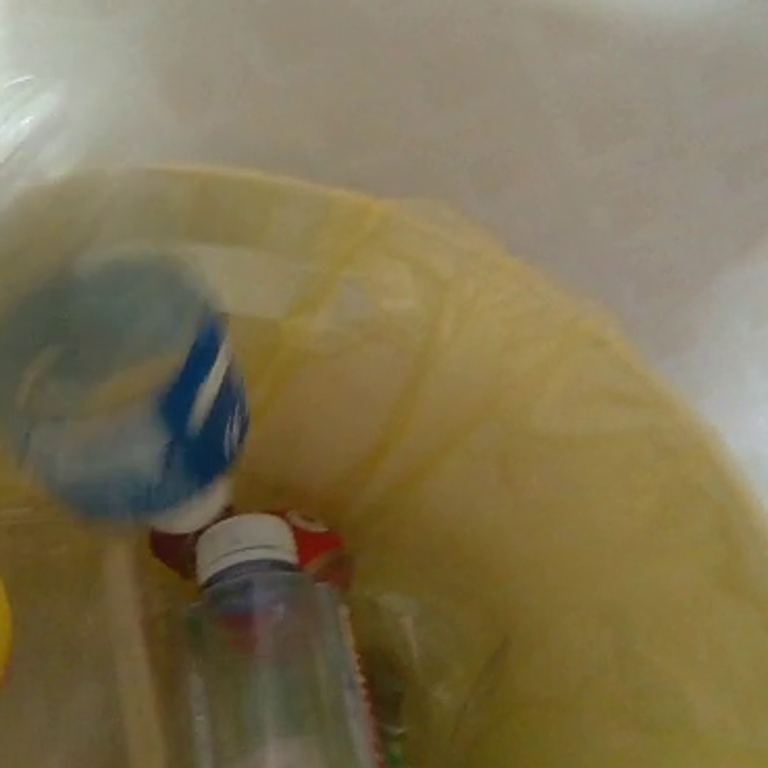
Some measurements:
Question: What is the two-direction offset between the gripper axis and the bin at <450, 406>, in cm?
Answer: The gripper should go 1.0 centimetres right and 7.4 centimetres down.

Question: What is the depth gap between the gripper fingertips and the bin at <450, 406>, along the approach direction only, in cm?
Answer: I'd say 15.1 centimetres.

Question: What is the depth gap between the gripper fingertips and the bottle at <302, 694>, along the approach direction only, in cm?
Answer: I'd say 8.1 centimetres.

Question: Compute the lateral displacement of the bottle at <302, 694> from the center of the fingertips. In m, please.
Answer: 0.032 metres left.

